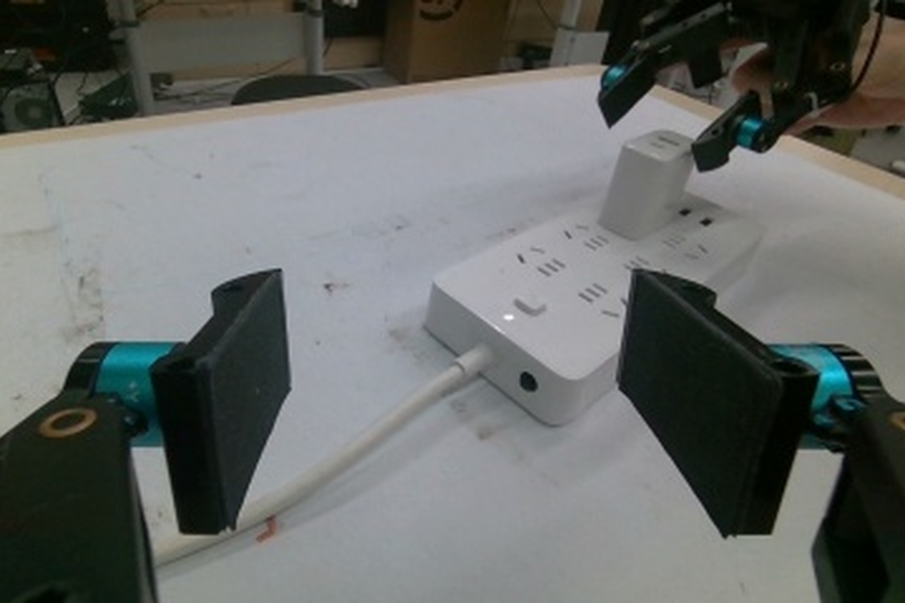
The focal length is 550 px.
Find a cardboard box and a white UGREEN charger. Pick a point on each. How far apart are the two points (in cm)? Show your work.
Cardboard box: pixel (441, 31), depth ≈ 255.5 cm
White UGREEN charger: pixel (531, 300), depth ≈ 25.1 cm
Offset across the image ≈ 127.2 cm
Depth offset = 255.5 - 25.1 = 230.4 cm
Distance = sqrt(offset across the image^2 + depth offset^2) = sqrt(127.2^2 + 230.4^2) = 263.2 cm
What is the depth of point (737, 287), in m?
0.334
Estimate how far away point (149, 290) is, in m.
0.283
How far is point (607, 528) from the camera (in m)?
0.202
